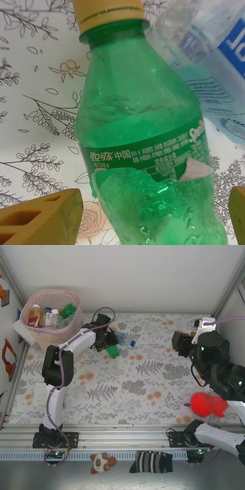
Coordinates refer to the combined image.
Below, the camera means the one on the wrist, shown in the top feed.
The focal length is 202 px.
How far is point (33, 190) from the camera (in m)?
0.12
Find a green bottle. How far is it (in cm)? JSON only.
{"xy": [139, 138], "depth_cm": 7.3}
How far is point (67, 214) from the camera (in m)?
0.08
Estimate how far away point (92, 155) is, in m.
0.08
